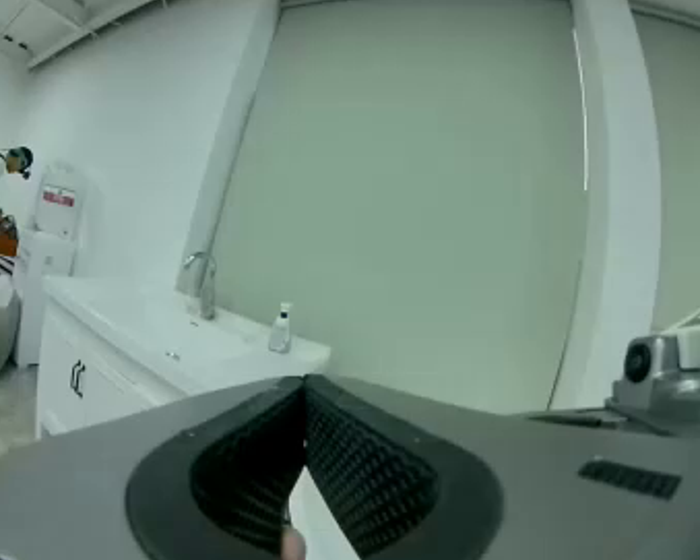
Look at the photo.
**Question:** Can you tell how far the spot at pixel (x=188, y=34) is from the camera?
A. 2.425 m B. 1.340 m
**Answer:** B

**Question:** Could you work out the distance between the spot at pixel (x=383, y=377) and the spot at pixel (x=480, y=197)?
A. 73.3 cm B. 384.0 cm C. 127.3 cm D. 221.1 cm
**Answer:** A

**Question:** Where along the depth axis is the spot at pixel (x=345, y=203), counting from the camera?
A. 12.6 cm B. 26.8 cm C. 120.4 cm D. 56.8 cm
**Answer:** C

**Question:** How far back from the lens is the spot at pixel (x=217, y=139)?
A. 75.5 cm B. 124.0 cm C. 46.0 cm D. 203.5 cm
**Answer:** B

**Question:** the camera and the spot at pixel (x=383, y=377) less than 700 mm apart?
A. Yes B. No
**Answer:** B

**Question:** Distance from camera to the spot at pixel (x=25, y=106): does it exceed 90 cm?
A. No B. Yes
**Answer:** B

